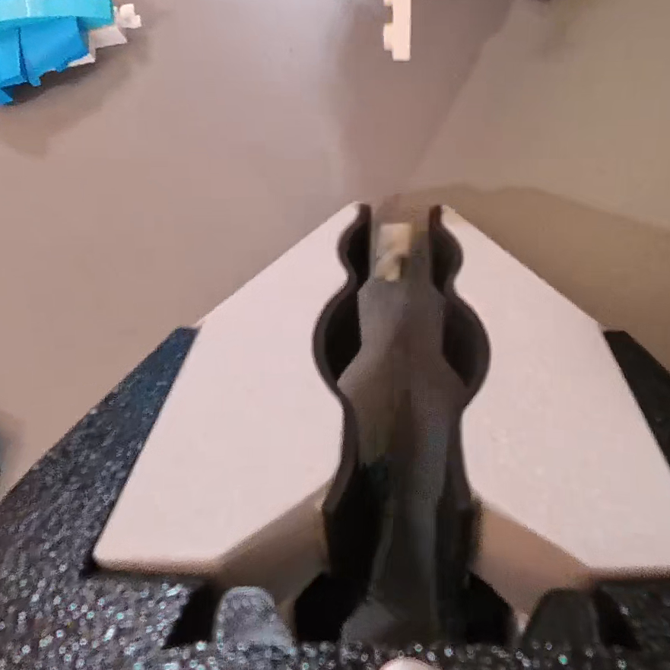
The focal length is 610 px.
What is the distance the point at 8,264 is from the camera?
17.2 centimetres

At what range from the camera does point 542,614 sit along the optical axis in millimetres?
60

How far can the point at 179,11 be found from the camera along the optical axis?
0.183m

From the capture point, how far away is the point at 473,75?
0.529 ft

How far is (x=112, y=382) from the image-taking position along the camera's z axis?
15.9 centimetres

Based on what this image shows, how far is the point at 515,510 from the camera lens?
0.228 ft

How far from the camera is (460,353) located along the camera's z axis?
0.360 feet

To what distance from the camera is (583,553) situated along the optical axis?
0.065m

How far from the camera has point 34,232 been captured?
17.2cm
